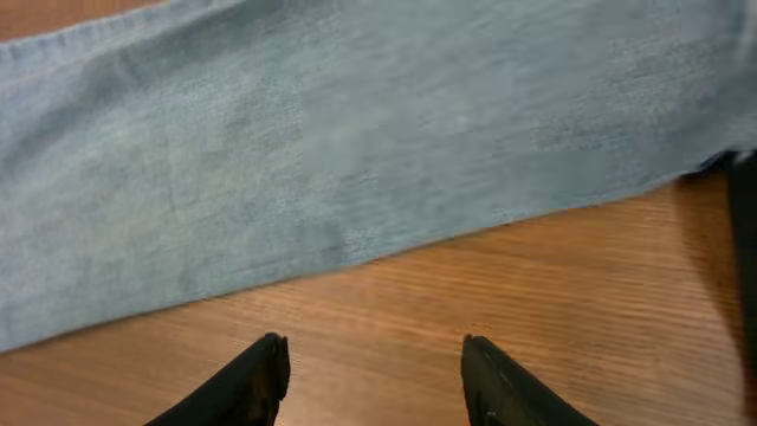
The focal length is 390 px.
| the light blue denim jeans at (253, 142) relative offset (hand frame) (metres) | left: 0.072, then up: 0.015, then forward: 0.150 |
